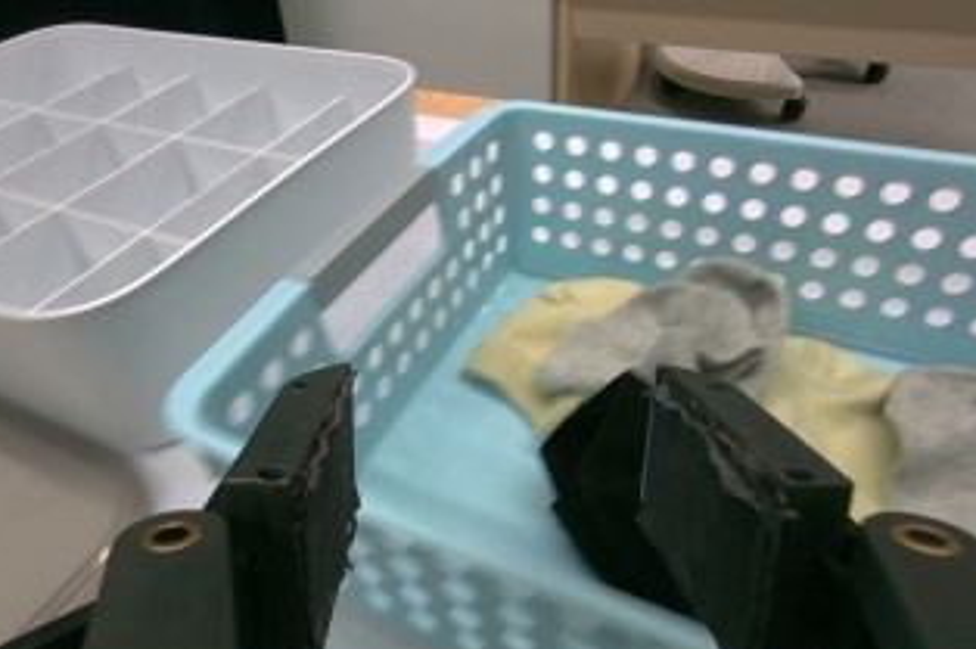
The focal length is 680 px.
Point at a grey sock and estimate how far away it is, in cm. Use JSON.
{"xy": [704, 324], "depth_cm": 23.7}
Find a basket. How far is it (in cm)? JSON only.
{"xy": [930, 249], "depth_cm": 24.4}
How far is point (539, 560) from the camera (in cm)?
22.2
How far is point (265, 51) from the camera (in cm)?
40.0
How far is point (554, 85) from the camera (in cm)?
148.4
